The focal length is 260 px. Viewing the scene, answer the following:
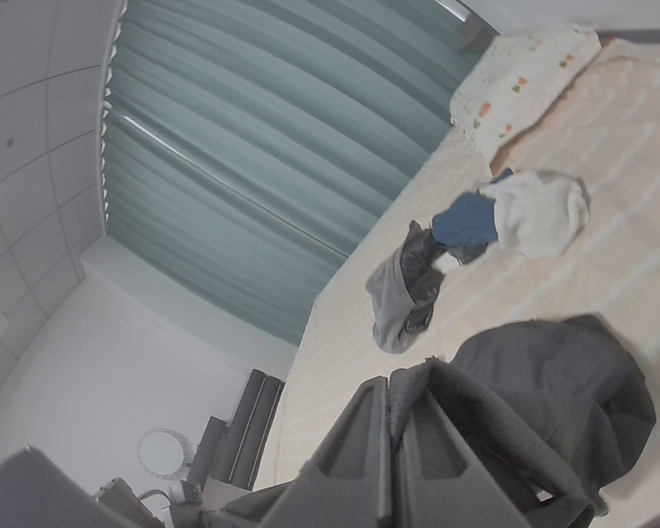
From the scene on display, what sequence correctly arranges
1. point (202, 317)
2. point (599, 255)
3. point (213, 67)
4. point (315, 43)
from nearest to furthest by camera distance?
point (599, 255), point (315, 43), point (213, 67), point (202, 317)

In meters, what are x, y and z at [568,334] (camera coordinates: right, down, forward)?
(0.231, 0.076, 0.186)

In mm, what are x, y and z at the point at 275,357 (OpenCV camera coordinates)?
(-659, 1099, 3035)

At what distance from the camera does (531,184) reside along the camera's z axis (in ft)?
0.996

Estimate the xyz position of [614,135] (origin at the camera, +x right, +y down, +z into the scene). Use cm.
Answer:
(43.0, -19.7, 21.9)

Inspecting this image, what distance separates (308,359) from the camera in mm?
1298

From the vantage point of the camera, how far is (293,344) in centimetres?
317.6

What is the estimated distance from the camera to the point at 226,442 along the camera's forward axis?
2200mm

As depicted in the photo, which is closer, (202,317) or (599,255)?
(599,255)

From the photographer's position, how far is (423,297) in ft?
1.786

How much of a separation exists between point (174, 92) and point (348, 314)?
1.900 meters

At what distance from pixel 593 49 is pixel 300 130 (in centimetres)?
151.0

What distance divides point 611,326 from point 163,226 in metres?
3.000

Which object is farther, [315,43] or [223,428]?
[223,428]

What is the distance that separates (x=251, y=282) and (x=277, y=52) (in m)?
1.963

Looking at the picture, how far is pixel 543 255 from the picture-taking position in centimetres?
29.5

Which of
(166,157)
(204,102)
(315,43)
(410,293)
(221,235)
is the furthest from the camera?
(221,235)

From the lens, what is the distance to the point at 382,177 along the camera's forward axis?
1.570m

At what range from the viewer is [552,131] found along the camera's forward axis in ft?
1.199

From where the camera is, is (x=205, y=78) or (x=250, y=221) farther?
(x=250, y=221)

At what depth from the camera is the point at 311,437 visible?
0.788 meters

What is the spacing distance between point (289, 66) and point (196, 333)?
2690mm

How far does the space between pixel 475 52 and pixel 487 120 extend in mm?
920
